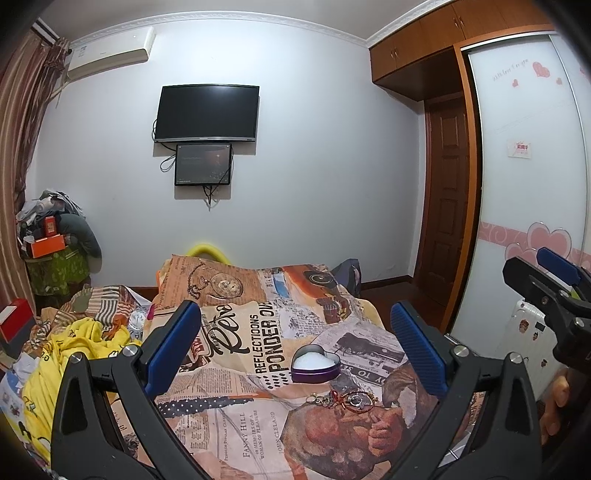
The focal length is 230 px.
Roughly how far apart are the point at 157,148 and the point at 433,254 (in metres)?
2.560

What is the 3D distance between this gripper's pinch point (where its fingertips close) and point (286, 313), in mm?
534

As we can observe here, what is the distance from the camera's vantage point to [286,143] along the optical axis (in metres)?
1.590

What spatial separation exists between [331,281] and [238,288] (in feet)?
1.377

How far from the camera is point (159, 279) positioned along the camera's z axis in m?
0.792

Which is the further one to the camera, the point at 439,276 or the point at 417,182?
the point at 417,182

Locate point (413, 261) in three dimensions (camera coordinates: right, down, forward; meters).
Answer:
(1.274, 0.250, 2.236)

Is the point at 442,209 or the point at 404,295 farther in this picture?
the point at 404,295

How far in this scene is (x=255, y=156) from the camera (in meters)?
1.540

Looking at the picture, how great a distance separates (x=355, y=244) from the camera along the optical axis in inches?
78.04

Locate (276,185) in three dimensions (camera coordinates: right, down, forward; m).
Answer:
(-0.143, -0.390, 1.637)

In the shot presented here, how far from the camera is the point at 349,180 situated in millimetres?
1820

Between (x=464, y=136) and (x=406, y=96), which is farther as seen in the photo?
(x=406, y=96)

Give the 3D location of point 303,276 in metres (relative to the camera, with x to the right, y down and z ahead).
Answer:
(0.032, 0.172, 1.020)

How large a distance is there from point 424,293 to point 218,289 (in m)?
2.087

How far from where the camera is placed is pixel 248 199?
1.593 meters

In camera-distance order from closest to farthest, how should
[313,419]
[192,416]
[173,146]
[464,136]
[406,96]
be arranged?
[192,416], [313,419], [173,146], [464,136], [406,96]

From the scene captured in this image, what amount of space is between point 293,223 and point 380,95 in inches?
58.48

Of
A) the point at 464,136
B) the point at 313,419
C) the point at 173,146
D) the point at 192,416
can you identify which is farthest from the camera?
the point at 464,136

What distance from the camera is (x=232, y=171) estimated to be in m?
1.514

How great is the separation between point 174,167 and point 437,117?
2.395 m

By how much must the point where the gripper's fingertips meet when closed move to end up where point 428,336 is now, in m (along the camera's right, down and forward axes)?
(0.054, 0.005, -0.056)

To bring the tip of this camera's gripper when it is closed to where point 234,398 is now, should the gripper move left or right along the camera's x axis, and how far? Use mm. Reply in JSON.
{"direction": "left", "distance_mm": 101}

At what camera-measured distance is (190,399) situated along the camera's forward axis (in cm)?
27.1

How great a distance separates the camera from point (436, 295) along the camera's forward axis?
6.208 ft

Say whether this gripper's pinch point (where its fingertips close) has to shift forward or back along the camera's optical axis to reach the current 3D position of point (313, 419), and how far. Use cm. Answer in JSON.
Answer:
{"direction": "forward", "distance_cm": 15.1}

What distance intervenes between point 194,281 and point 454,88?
7.909ft
